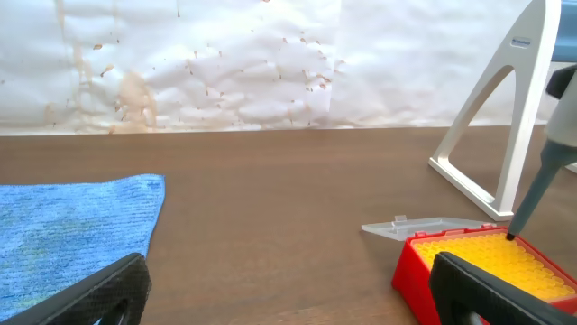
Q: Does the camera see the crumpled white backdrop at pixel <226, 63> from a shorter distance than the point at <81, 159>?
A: no
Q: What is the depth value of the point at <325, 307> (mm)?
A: It's roughly 276 millimeters from the lens.
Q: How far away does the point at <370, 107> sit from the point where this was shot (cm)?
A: Somewhere near 66.5 centimeters.
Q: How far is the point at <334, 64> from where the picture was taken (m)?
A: I'd say 0.603 meters.
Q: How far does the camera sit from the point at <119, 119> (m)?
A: Somewhere near 0.560 meters.
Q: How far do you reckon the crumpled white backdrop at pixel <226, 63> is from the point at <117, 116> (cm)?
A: Around 23.2 centimeters, point to point.
